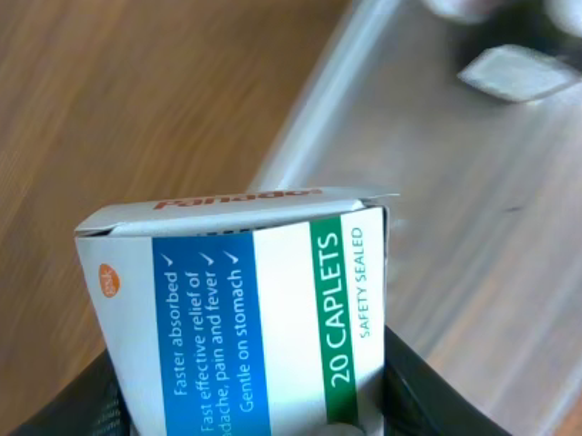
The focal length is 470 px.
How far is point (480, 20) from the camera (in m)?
0.23
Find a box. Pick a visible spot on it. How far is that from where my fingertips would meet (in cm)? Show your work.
Where the fingertips would meet: at (258, 344), depth ≈ 9.5 cm
Box: at (237, 278), depth ≈ 6.4 cm
Forward = object depth − fingertip depth = 6.4 − 9.5 = -3.1 cm
Right of the fingertips ≈ -0.3 cm
Down from the fingertips ≈ -2.0 cm
Total distance = √(forward² + right² + down²) = √((-3.1)² + (-0.3)² + (-2.0)²) = 3.7 cm
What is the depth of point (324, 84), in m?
0.27
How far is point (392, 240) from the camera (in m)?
0.27
